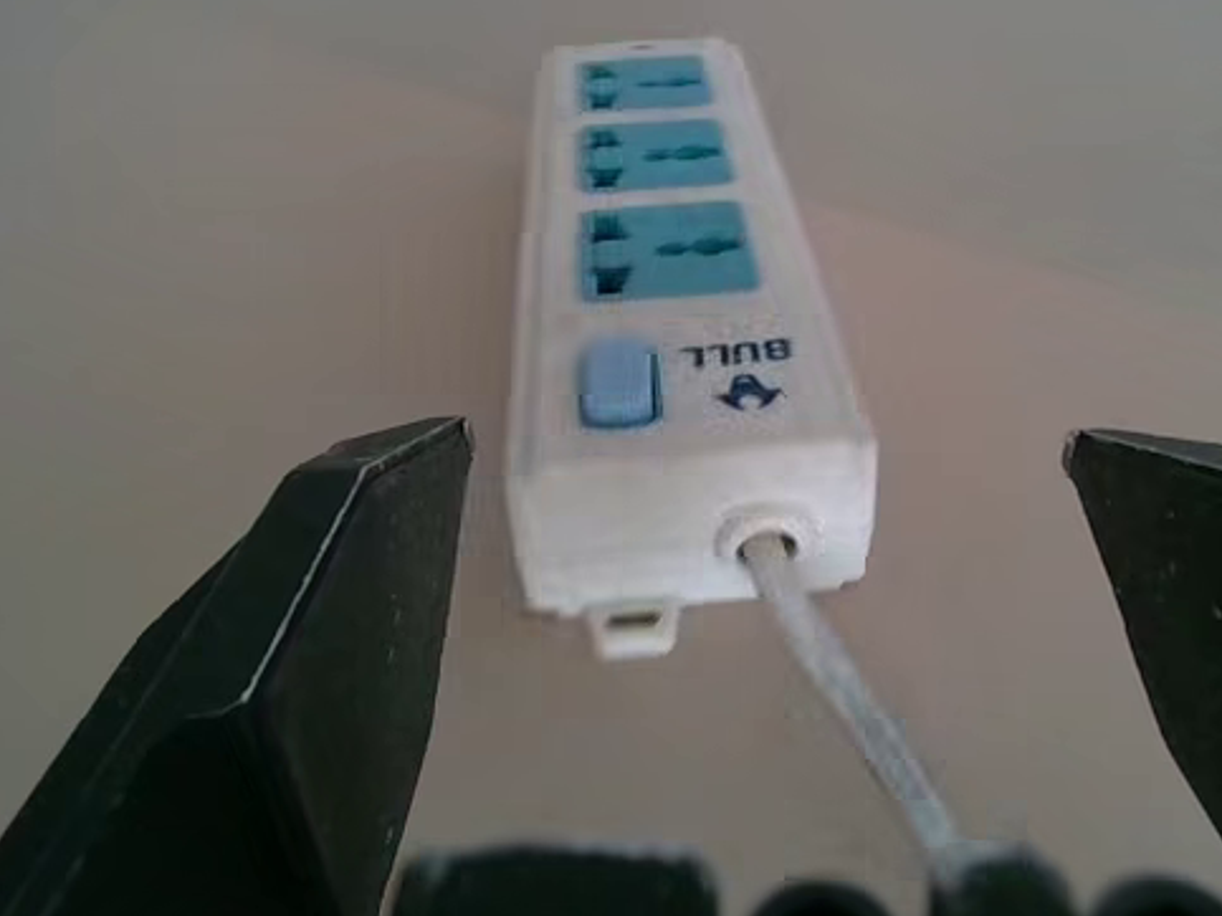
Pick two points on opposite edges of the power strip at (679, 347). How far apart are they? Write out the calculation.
Real size ≈ 5.8 cm
Edges: (514, 347), (841, 347)
Size in pixels = 841 − 514 = 327 px
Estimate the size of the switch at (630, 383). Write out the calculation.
Real size ≈ 1.3 cm
Edges: (580, 383), (659, 383)
Size in pixels = 659 − 580 = 79 px
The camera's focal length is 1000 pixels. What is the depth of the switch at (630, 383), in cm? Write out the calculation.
Depth = focal length × real size / size in pixels = 1000 × 1.3 / 79 = 16.5 cm
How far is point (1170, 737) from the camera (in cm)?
8.6
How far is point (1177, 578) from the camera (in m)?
0.084
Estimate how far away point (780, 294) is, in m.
0.187
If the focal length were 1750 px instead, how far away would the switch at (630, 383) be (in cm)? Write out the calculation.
Depth = focal length × real size / size in pixels = 1750 × 1.3 / 79 = 28.8 cm
